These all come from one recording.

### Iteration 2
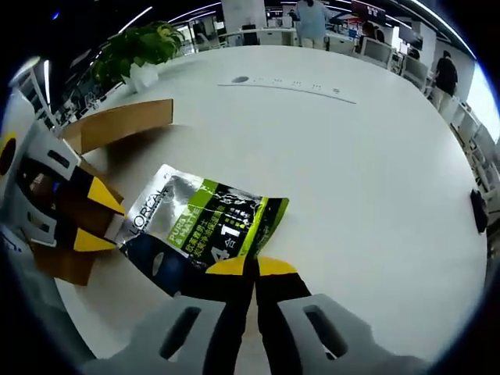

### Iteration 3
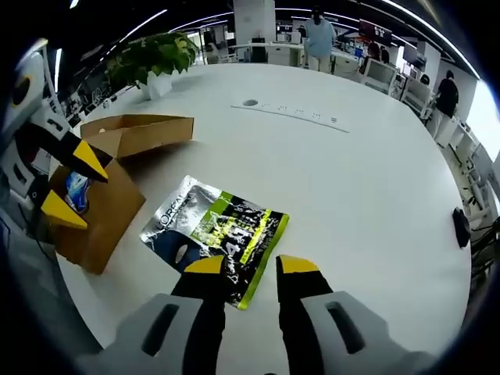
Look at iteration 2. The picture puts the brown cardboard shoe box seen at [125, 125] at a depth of 5.7 inches.
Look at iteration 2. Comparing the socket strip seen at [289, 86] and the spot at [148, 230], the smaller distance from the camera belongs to the spot at [148, 230].
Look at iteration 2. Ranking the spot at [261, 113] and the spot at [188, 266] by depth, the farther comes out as the spot at [261, 113].
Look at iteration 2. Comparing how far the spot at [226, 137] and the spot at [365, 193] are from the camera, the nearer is the spot at [365, 193].
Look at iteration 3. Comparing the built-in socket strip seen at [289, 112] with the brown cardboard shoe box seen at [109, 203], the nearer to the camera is the brown cardboard shoe box.
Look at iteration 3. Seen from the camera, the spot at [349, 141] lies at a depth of 11.0 inches.
